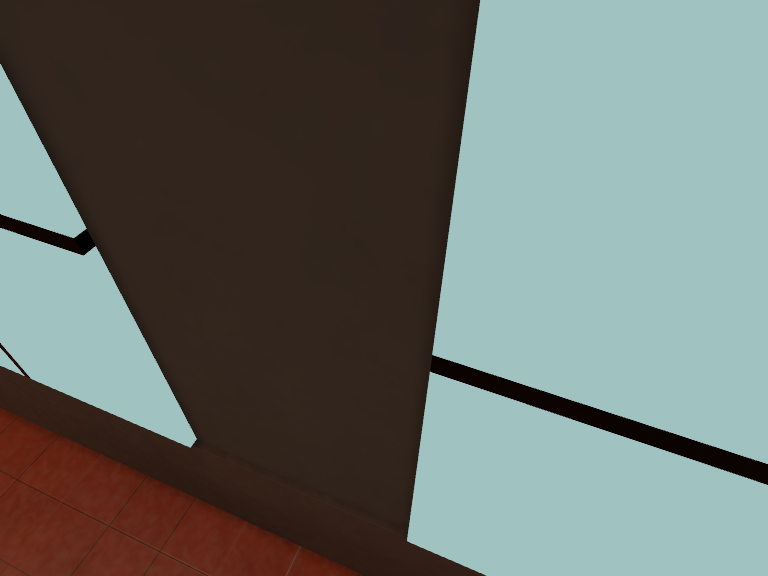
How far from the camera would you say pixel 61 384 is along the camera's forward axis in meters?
2.034

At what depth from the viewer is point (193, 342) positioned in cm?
140.7

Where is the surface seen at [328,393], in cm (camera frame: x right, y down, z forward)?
(-14.6, 27.7, 130.5)

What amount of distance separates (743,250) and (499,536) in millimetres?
1099

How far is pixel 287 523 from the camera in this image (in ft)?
7.111

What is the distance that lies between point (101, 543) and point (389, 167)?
2.497m

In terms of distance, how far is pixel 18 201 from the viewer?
3.846 feet

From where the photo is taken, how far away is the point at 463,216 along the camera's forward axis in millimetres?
714

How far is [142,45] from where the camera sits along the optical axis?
78.0 centimetres

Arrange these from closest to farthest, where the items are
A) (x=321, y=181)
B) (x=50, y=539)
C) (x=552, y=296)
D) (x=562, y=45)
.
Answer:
1. (x=562, y=45)
2. (x=552, y=296)
3. (x=321, y=181)
4. (x=50, y=539)

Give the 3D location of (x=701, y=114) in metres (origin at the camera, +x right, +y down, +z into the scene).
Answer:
(0.329, -0.180, 0.515)

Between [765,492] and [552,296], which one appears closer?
[552,296]

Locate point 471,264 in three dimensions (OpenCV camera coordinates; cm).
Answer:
(13.5, -3.6, 76.9)

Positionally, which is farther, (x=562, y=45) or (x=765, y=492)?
(x=765, y=492)

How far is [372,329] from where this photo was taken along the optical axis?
1.045 meters

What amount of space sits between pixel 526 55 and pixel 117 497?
2781 millimetres

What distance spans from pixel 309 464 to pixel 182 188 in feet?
3.539

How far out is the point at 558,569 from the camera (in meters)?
1.393

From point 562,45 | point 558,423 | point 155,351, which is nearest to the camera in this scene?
point 562,45

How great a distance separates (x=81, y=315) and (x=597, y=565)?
62.93 inches

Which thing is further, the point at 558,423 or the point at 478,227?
the point at 558,423

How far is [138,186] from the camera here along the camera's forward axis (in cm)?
102.4

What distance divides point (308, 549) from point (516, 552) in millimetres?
1252
